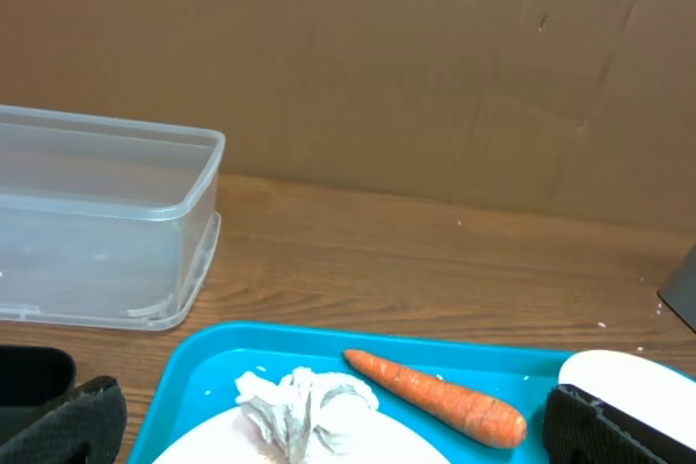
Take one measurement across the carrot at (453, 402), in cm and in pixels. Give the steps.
True size ~ 12.6 cm
Edge pixels: (349, 350), (523, 437)
Size in pixels = sqrt((523 - 349)**2 + (437 - 350)**2) = 195 px
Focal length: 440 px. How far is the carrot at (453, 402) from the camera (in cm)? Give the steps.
Distance from the camera = focal length * true size / size in pixels = 440 * 12.6 / 195 = 28.4 cm
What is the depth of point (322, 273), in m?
0.433
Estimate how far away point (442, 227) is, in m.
0.559
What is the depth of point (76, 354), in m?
0.302
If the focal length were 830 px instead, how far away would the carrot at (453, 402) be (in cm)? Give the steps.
Distance from the camera = focal length * true size / size in pixels = 830 * 12.6 / 195 = 53.6 cm
